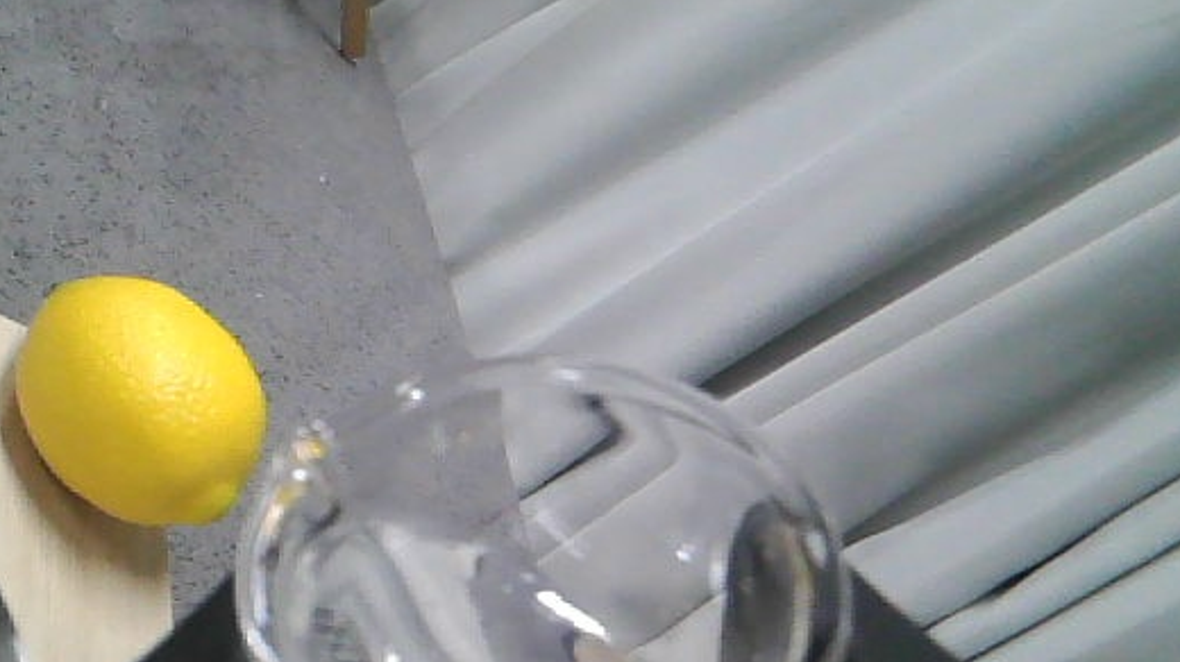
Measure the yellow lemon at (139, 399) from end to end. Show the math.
True span ≈ 7.8 cm
Endpoints: (25, 338), (255, 462)
Span in the image = sqrt((255 - 25)^2 + (462 - 338)^2) = 261 px
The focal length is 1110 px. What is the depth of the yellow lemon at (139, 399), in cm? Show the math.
Depth = focal length * true span / span in the image = 1110 * 7.8 / 261 = 33.2 cm
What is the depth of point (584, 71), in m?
0.81
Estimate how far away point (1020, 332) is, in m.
0.58
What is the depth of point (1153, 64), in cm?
60.2
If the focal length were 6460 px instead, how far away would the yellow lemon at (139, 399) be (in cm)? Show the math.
Depth = focal length * true span / span in the image = 6460 * 7.8 / 261 = 193.1 cm
